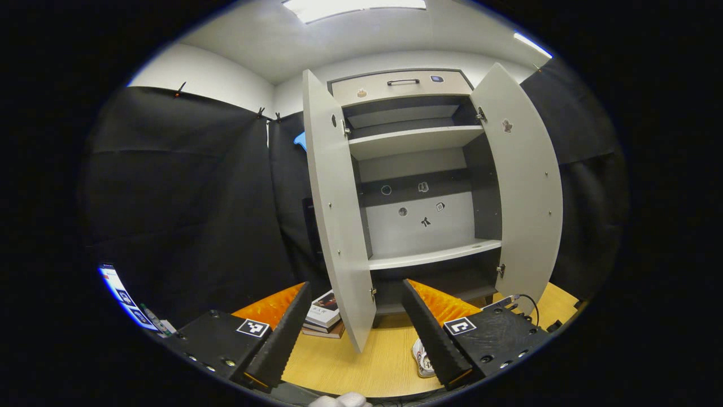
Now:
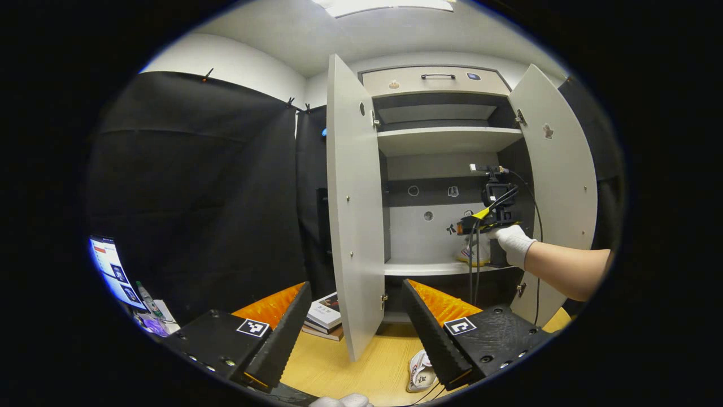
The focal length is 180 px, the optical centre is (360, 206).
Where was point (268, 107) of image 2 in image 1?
[240, 119]
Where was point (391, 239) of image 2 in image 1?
[370, 236]
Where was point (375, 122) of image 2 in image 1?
[346, 130]
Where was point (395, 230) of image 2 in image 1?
[373, 228]
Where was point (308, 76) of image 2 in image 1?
[276, 83]
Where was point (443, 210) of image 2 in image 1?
[416, 205]
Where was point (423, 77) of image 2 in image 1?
[389, 83]
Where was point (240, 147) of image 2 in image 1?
[217, 161]
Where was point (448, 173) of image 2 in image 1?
[416, 170]
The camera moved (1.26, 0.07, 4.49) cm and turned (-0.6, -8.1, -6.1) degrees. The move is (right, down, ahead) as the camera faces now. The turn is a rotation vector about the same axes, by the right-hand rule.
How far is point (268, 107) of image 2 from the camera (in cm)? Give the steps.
Match in image 1: (240, 119)
Lens distortion: too large to triangulate
Estimated depth ≈ 79.5 cm
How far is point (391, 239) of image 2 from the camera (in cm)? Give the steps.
Match in image 1: (370, 236)
Lens distortion: small
Corrected for the turn = (370, 236) rotated by (0.6, 8.1, 6.1) degrees = (393, 237)
Disparity in x = 393 - 391 = 2 px, too small to triangulate
Estimated depth ≈ 76.7 cm
